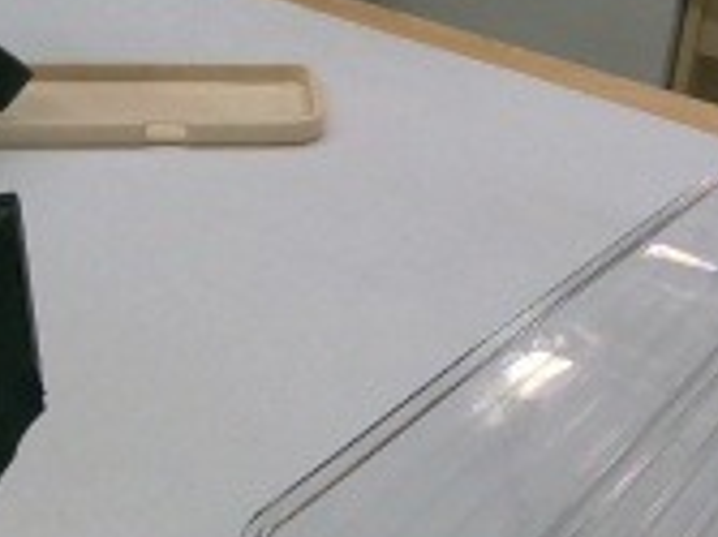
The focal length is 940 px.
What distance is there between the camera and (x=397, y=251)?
0.343 metres

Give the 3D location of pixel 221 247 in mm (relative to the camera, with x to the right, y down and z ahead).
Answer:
(-50, -8, 340)

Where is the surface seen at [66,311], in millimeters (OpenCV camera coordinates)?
(-93, 13, 301)

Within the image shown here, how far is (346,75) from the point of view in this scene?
50.1 centimetres

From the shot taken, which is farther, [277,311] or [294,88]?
[294,88]

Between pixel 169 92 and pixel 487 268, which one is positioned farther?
pixel 169 92

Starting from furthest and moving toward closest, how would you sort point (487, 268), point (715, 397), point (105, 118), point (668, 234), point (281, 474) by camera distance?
point (105, 118) > point (487, 268) > point (715, 397) > point (281, 474) > point (668, 234)

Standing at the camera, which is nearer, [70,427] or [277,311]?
[70,427]

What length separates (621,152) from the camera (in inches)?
16.76

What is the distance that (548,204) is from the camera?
379 millimetres

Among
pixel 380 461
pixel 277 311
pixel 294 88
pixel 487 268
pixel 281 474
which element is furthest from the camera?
pixel 294 88

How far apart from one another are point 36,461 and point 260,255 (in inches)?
4.53

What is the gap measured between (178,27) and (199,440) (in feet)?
1.190

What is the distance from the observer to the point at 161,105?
1.477 ft

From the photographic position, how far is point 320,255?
1.105ft

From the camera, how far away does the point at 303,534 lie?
13.7cm

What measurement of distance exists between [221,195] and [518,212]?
11.9 centimetres

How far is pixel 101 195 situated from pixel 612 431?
0.221 meters

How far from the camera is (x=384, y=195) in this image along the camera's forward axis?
380 millimetres

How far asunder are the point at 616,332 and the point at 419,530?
7.4 centimetres

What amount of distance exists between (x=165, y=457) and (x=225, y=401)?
0.027 meters

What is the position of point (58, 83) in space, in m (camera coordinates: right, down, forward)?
(-0.153, -0.094, 0.469)

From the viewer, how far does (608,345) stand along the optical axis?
0.218 metres
